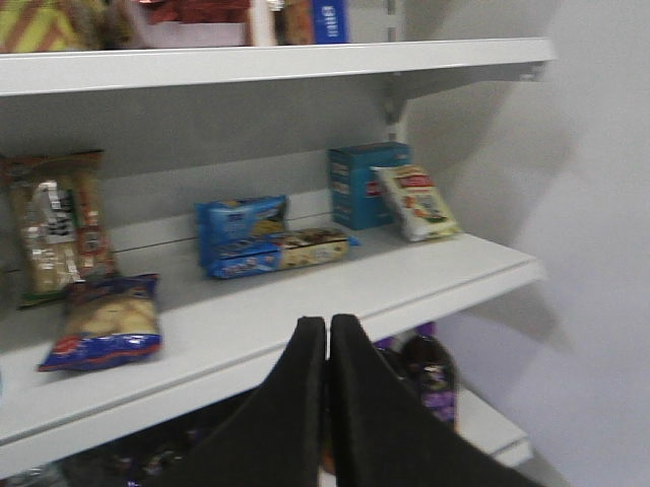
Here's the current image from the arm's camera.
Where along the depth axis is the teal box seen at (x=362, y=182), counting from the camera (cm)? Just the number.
91.5

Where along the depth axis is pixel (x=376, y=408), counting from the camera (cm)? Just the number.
7.8

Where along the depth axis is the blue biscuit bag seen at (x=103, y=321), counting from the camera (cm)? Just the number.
53.8

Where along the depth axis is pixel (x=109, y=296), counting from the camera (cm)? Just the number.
59.0

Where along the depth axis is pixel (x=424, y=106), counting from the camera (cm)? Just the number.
103.1

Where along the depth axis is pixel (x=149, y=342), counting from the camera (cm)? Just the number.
52.1

